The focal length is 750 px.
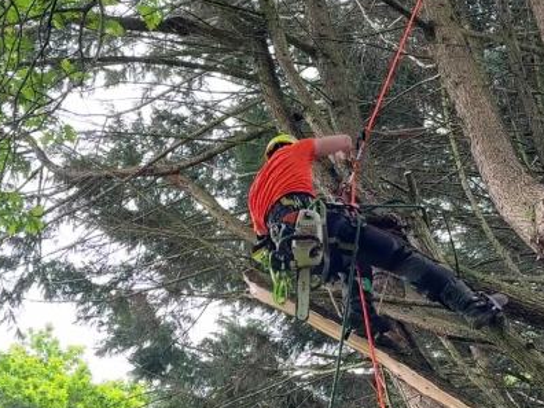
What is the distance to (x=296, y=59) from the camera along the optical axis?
6452 millimetres

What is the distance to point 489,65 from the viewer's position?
757 cm

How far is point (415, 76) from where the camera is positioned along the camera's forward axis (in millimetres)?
7705

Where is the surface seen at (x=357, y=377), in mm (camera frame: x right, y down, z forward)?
(795, 1605, 6878)

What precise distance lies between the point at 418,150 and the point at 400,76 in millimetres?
1046

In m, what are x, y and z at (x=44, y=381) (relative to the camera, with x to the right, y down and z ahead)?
(-6.77, 5.32, 23.06)

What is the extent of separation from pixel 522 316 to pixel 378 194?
112 cm

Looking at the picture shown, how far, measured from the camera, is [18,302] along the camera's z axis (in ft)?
24.8

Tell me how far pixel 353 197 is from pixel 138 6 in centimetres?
147

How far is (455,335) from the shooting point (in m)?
3.45

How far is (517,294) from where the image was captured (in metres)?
3.22

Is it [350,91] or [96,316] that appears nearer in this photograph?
[350,91]

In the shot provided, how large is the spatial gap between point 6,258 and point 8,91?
3.98 metres

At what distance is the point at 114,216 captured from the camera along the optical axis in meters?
6.31

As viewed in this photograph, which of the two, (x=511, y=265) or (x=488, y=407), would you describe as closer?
(x=488, y=407)

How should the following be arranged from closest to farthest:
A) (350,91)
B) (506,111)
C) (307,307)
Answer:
1. (307,307)
2. (350,91)
3. (506,111)

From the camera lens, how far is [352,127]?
453cm

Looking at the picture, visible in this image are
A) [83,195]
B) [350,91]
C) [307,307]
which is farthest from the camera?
[83,195]

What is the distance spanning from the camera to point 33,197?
5.31m

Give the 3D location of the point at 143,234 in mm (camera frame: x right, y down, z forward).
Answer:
(-969, 232, 5819)

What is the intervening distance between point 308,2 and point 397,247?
206 centimetres

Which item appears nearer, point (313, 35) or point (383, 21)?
point (313, 35)

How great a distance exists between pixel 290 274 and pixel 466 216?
1.97 m
